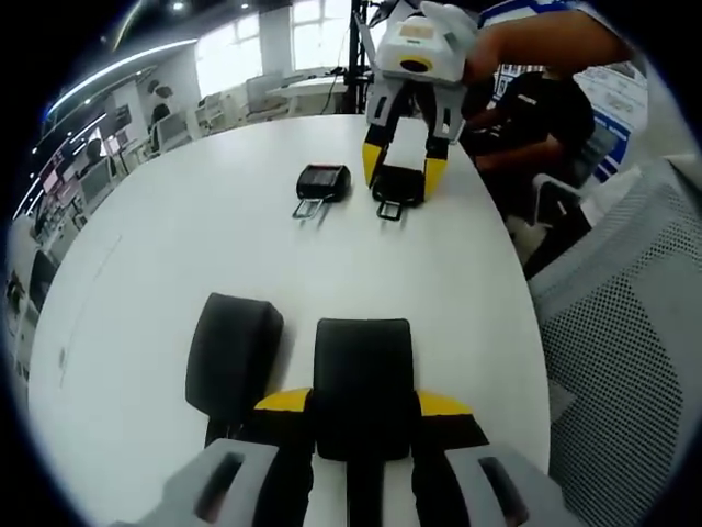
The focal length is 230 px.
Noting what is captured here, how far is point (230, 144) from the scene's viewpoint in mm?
384

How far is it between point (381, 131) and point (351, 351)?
212 millimetres

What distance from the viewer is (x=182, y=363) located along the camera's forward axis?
12.8 centimetres

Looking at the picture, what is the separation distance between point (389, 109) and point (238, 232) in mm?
197

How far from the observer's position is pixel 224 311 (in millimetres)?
127

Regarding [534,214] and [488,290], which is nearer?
[488,290]

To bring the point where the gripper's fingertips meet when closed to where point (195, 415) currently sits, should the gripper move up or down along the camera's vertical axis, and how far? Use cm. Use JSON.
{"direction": "down", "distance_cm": 3.5}

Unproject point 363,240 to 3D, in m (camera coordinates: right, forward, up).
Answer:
(0.004, 0.196, 0.032)

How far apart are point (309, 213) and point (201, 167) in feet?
1.004

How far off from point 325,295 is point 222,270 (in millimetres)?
98

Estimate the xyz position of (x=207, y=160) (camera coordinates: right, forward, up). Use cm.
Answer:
(-29.7, 34.1, 23.0)

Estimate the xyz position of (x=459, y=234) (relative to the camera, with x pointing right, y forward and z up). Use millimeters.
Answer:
(95, 204, 42)

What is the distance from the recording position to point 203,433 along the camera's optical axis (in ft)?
0.333

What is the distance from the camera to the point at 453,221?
0.216 meters

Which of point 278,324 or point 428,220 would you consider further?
point 428,220

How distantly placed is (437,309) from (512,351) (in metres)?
0.068

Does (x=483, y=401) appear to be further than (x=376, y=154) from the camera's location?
No

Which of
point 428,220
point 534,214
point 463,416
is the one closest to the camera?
point 463,416

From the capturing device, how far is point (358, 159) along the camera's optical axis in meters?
0.291

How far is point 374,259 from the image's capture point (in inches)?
7.27

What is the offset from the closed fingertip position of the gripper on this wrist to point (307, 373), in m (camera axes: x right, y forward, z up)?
(-0.035, 0.017, 0.000)

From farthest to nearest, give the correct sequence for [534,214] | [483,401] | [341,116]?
[534,214] → [341,116] → [483,401]

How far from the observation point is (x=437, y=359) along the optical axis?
0.450 ft

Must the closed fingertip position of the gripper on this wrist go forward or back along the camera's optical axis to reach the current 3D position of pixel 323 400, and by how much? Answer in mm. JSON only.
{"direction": "back", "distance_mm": 24}

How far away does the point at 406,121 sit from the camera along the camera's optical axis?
42.6 cm

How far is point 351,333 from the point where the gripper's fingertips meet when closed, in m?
0.035

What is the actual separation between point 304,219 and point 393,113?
14.5cm
